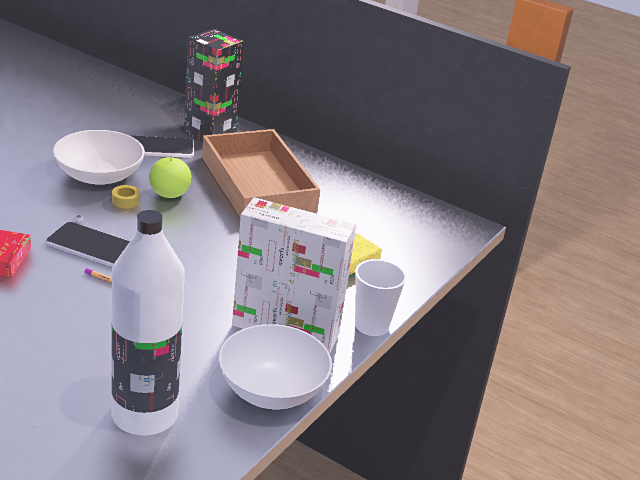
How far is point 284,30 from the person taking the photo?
6.869 feet

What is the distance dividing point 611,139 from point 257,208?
3169mm

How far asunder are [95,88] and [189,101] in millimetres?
285

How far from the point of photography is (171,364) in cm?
129.1

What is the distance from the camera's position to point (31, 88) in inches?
84.34

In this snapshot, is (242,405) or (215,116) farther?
(215,116)

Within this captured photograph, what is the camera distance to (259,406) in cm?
137.7

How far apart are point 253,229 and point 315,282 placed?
0.383 ft

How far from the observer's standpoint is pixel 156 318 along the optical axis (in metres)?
1.23

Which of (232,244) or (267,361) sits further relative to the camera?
(232,244)

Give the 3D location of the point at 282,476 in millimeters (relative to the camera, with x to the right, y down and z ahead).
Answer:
(-92, 578, 2490)

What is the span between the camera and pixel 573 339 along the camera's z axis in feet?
10.15

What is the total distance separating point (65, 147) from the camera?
1881 mm

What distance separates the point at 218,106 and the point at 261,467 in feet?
2.82

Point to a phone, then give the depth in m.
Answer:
(87, 243), 1.673 m

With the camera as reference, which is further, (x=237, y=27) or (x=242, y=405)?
(x=237, y=27)

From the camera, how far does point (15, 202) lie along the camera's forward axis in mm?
1768

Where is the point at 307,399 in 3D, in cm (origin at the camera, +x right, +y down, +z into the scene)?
(-1.7, 21.5, 137.6)
